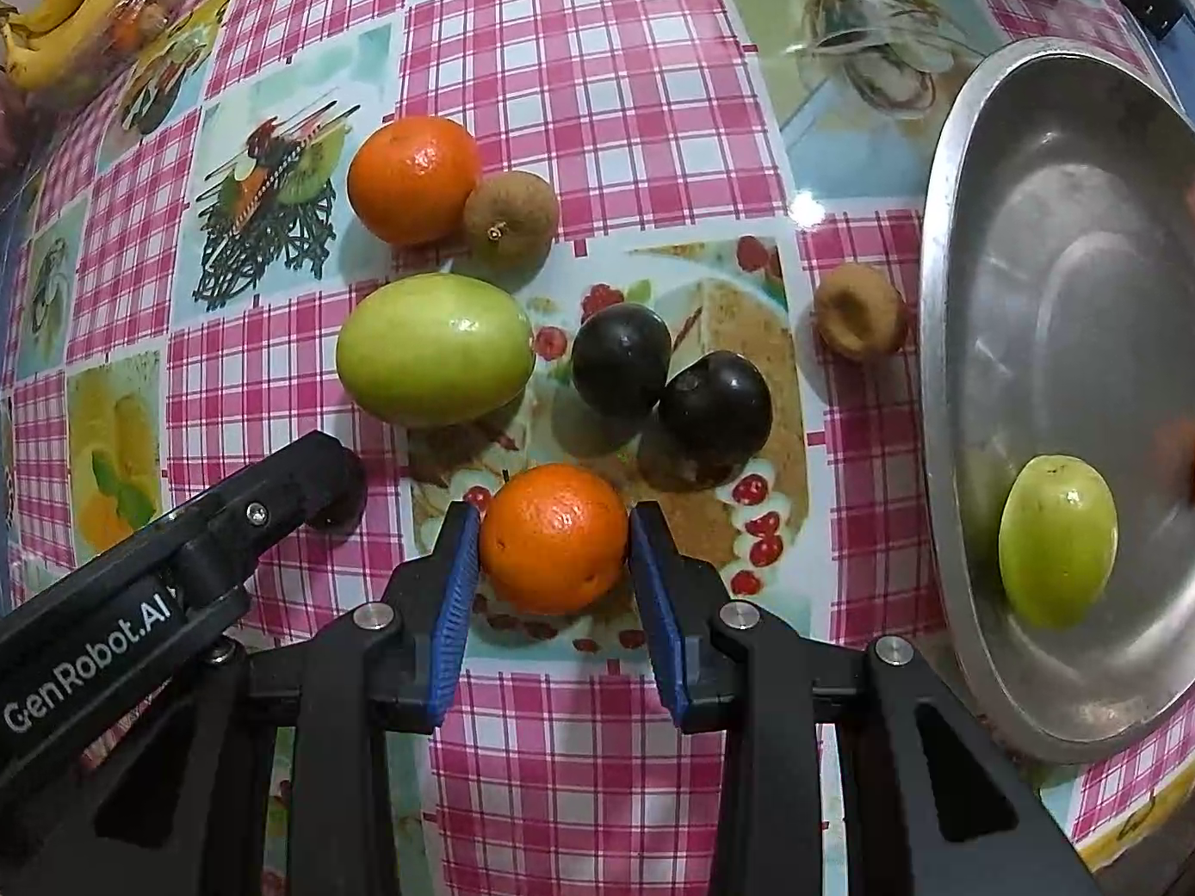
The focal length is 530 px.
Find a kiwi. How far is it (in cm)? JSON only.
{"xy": [509, 217], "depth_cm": 12.9}
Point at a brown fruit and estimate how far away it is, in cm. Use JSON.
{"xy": [861, 324], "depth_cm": 10.8}
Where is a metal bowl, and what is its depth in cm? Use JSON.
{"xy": [938, 271], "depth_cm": 9.3}
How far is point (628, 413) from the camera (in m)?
0.128
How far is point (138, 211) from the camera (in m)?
0.211
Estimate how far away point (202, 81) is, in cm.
20.8
